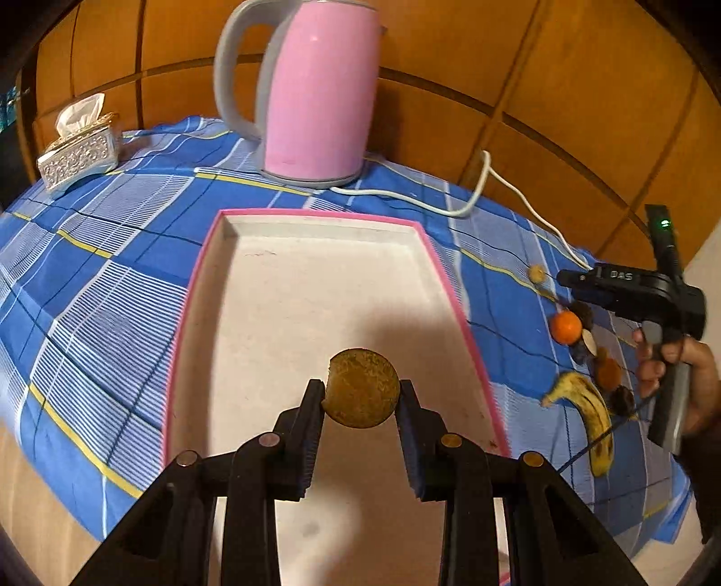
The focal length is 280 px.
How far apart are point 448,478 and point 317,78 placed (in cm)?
31.5

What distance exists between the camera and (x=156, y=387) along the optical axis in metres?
0.139

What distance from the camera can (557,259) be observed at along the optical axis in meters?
0.376

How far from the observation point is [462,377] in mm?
180

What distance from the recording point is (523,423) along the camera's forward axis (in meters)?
0.181

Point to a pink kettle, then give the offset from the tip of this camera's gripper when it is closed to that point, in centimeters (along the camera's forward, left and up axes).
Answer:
(315, 90), offset (7.8, 4.2, 25.8)

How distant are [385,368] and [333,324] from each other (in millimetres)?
96

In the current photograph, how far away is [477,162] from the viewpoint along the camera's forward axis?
16.07 inches

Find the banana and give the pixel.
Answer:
(590, 414)

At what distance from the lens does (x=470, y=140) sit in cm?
37.9

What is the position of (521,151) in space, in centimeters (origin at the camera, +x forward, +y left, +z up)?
(36.5, -28.8, 28.7)

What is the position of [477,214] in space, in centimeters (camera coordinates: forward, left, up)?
(37.6, -18.2, 15.2)

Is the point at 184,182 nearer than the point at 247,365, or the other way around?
the point at 247,365

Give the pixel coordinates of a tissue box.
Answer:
[79,151]

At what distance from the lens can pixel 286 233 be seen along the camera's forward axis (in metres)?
0.235

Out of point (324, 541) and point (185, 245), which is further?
point (185, 245)

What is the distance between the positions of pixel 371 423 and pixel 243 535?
66 millimetres

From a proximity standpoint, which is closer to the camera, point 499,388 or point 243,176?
point 499,388

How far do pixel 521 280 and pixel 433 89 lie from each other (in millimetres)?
330

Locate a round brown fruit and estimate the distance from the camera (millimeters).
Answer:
(362,387), 99 millimeters

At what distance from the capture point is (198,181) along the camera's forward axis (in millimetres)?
277
